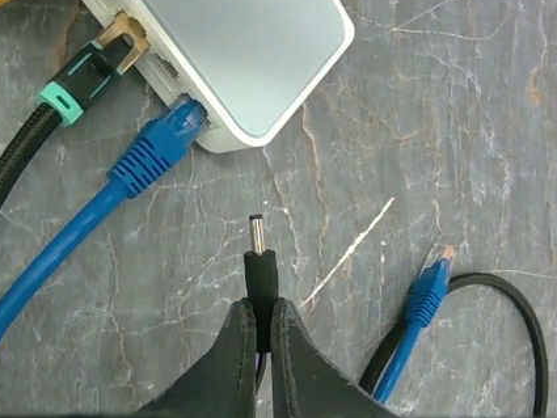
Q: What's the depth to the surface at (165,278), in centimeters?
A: 19.0
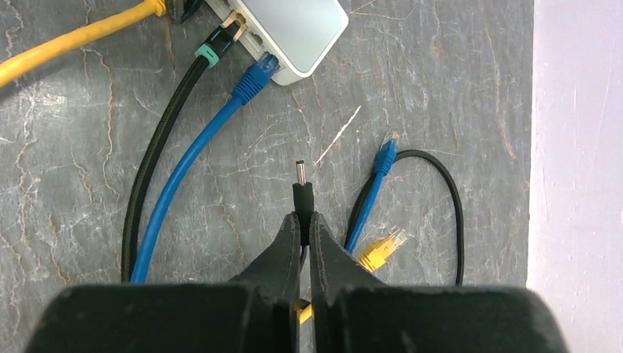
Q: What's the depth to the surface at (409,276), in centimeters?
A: 31.9
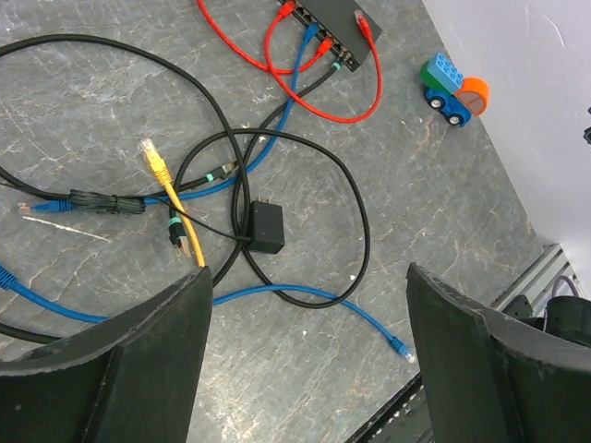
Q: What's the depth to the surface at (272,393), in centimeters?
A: 40.5
